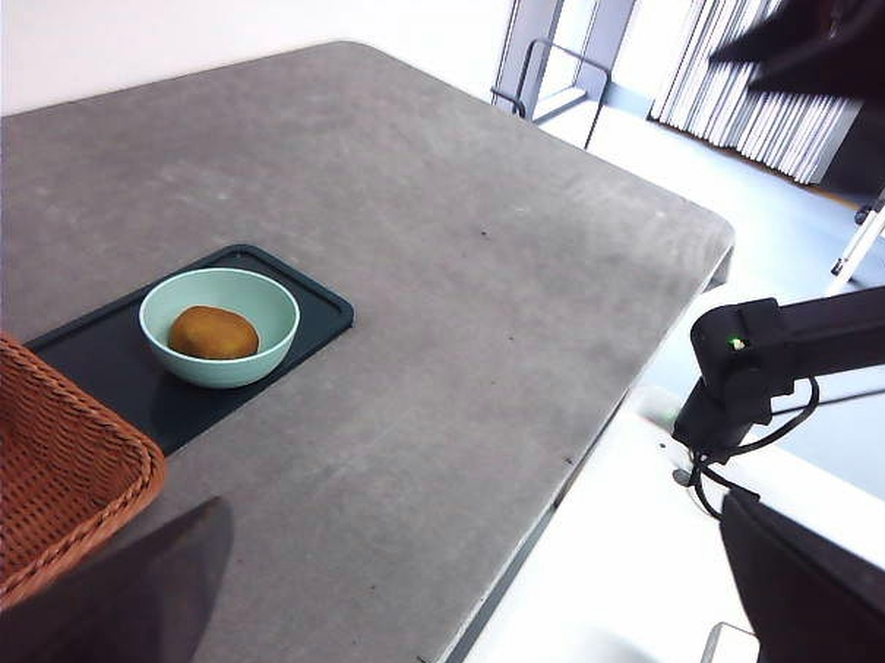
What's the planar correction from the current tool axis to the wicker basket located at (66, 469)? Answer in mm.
The sideways and vertical offset from the gripper's axis to the wicker basket located at (66, 469) is 281 mm to the left and 162 mm down.
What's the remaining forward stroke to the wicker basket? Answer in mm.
That'd be 291 mm.
